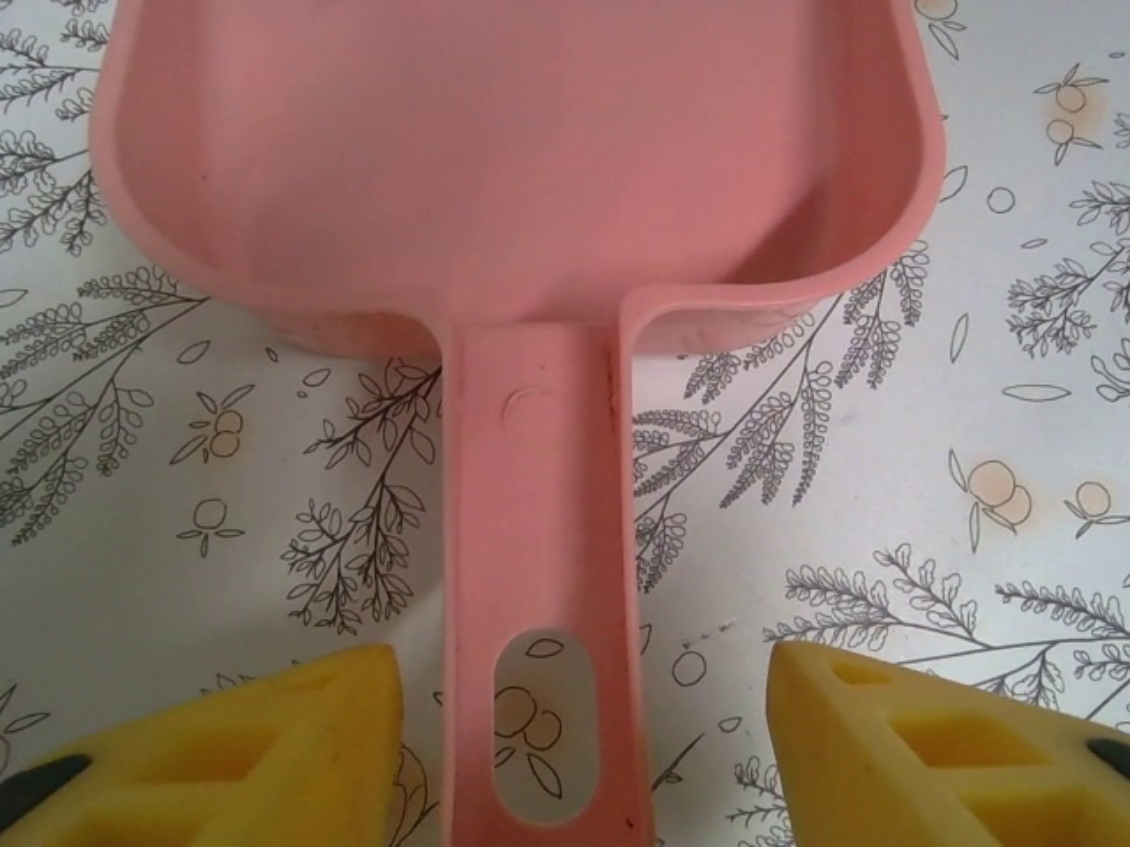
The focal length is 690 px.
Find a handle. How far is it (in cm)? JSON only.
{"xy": [535, 433], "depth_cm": 10.5}
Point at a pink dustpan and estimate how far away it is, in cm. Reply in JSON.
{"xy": [519, 184], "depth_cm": 13.8}
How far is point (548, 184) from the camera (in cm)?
13.8
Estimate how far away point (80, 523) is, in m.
0.122
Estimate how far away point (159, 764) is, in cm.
6.6
